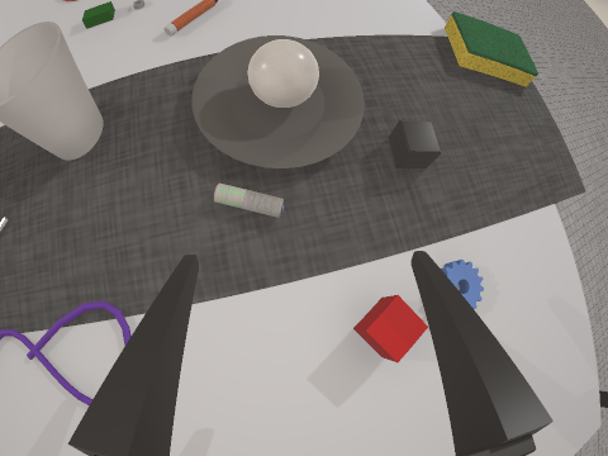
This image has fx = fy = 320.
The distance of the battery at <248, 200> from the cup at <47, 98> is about 164 millimeters.
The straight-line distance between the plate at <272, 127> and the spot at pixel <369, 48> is 148 millimeters.
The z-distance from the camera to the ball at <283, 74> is 212 millimeters.
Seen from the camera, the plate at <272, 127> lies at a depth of 254 millimeters.
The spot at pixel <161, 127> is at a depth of 249 millimeters.
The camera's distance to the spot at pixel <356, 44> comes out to 297 millimeters.
